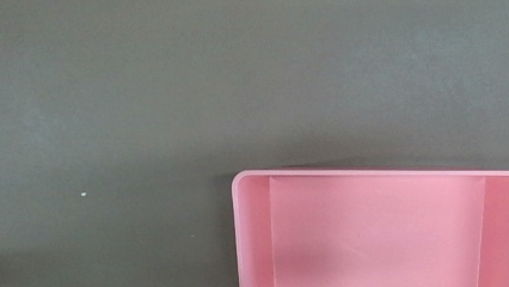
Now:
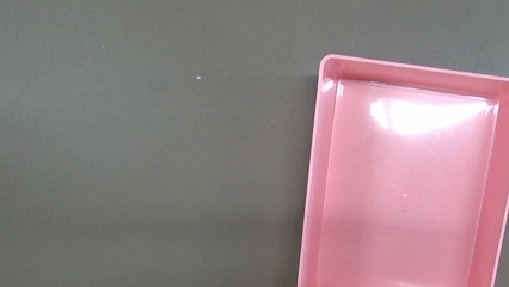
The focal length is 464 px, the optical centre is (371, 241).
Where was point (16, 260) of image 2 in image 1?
out of view
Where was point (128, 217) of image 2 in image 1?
out of view
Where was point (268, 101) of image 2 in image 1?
[182, 214]
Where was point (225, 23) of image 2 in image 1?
[105, 122]
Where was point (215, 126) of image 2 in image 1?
[120, 253]
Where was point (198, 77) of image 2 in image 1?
[84, 193]
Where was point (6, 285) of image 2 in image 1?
out of view
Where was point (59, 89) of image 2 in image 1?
out of view
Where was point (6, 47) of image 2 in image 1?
out of view
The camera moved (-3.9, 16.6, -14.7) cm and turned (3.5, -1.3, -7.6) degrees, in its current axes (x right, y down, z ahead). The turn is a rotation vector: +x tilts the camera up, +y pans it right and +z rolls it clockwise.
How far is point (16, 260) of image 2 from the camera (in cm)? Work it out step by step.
In image 1: out of view, so can't triangulate
Depth by eye ~ 68.7 cm
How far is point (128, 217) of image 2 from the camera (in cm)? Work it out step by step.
In image 1: out of view, so can't triangulate
Depth by eye ~ 66.7 cm
